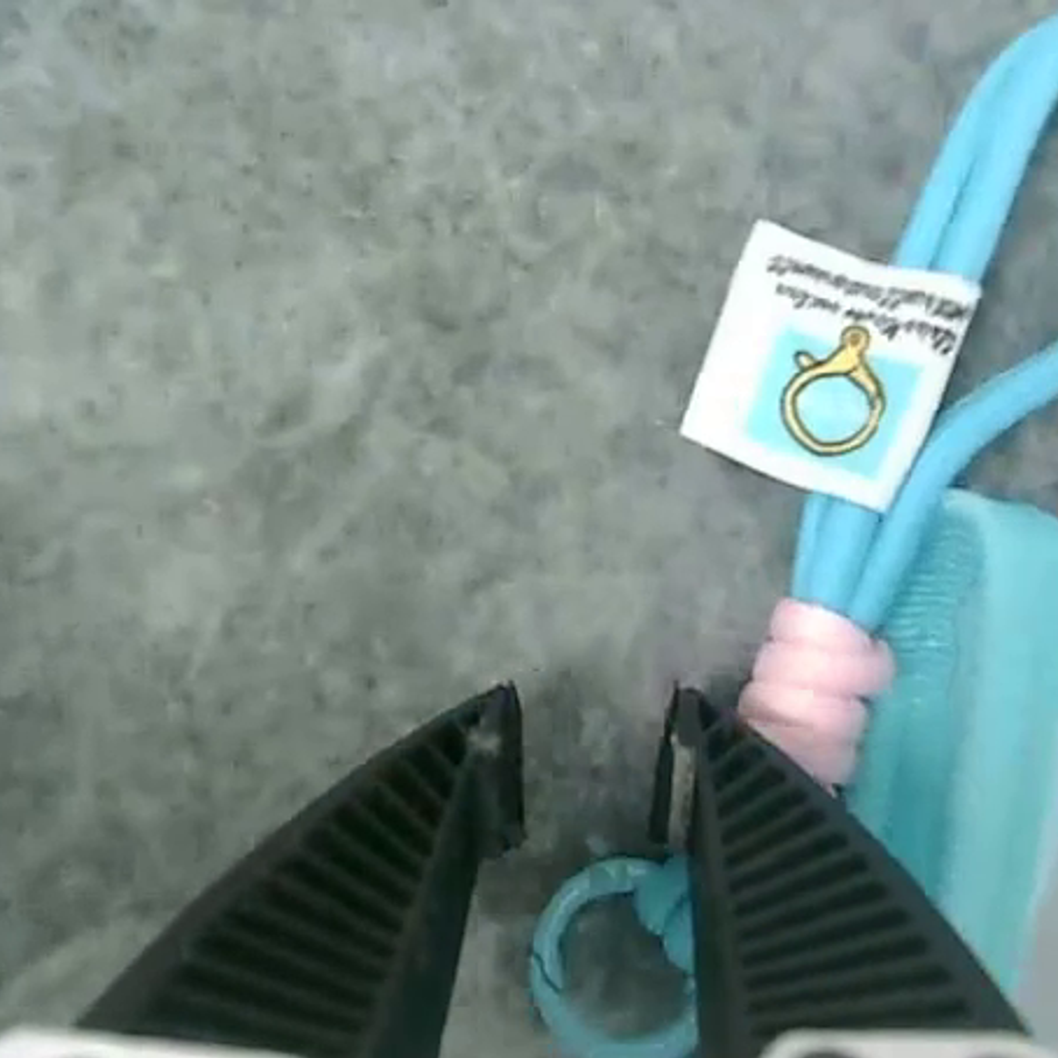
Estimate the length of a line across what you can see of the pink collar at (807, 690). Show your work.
Real size ~ 1.4 cm
Edges: (752, 668), (864, 714)
Apparent size = sqrt((864 - 752)**2 + (714 - 668)**2) = 121 px
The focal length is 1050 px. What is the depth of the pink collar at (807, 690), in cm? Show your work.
Distance from the camera = focal length * real size / apparent size = 1050 * 1.4 / 121 = 12.1 cm
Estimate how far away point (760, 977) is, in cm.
8.6
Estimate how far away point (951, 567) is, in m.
0.121
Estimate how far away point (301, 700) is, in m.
0.126
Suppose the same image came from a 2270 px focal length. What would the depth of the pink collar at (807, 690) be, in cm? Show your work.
Distance from the camera = focal length * real size / apparent size = 2270 * 1.4 / 121 = 26.3 cm
